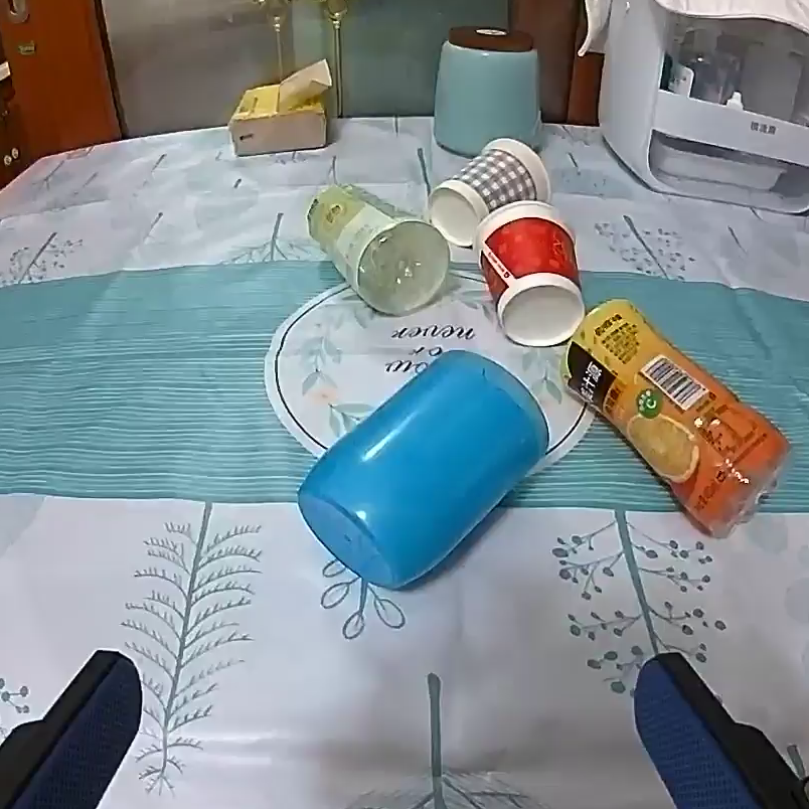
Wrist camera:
Could you tell me how long the blue cup near column 397, row 492 is in the real world? Approximately 0.112 m.
If you stretched a string from the teal canister near column 487, row 89 straight to the blue cup near column 397, row 492, how long would it be? Approximately 0.480 m.
Would you mind estimating how wide the blue cup near column 397, row 492 is? Approximately 0.065 m.
What depth would a depth sensor at the camera report for the red paper cup near column 526, row 243? Approximately 0.350 m.
Please determine how far apart the tissue box near column 286, row 116 and the white appliance near column 727, row 93 are. Approximately 0.452 m.
I want to know how far the teal canister near column 487, row 89 is from the camera. Approximately 0.506 m.
